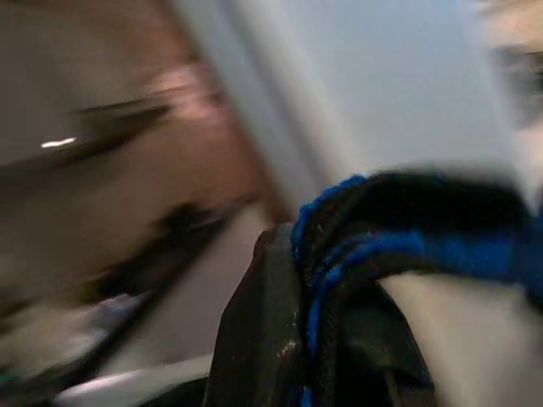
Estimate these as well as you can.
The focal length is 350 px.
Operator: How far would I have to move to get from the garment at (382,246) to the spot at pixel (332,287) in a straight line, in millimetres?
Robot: Just about 12 millimetres.
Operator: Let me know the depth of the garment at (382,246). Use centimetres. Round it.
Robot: 6 centimetres or so.
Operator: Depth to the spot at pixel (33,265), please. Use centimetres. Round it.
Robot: 85 centimetres from the camera.
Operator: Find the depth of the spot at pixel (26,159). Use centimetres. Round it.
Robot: The depth is 92 centimetres.
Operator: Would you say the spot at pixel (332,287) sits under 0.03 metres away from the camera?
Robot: Nope.
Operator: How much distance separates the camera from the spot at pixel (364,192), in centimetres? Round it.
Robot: The spot at pixel (364,192) sits about 7 centimetres away.
